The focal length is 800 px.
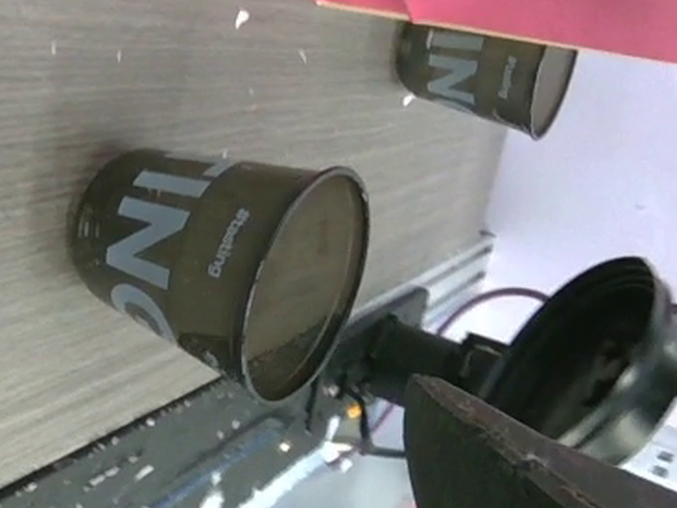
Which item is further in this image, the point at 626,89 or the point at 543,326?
the point at 626,89

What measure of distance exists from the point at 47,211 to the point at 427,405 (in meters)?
0.20

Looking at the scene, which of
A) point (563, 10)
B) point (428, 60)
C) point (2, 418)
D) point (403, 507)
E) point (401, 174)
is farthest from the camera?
point (403, 507)

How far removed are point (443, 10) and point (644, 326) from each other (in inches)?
7.37

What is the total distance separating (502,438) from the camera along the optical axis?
4.22 inches

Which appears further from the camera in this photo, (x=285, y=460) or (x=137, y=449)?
(x=285, y=460)

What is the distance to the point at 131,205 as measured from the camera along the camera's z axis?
0.918ft

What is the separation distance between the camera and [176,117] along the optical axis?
0.34 metres

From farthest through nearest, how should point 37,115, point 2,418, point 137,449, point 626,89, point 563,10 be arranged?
point 626,89, point 137,449, point 563,10, point 2,418, point 37,115

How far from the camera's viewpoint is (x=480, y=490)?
11.2cm

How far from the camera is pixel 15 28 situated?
247 mm

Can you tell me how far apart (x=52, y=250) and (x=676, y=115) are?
672 mm

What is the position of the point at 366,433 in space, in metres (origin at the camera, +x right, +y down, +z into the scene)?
(0.021, 0.152, 0.688)

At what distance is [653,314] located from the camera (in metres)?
0.25

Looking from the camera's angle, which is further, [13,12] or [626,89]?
[626,89]

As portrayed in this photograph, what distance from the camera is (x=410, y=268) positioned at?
2.270 ft

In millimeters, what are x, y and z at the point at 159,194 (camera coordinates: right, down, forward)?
(-63, -21, 276)

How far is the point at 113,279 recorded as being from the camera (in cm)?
28.4

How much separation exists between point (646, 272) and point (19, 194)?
206 mm

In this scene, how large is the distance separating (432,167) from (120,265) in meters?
0.42

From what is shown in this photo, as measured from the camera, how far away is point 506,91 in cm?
48.8

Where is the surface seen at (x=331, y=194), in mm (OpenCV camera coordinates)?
(-4, -21, 287)

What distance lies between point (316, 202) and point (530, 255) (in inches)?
25.23
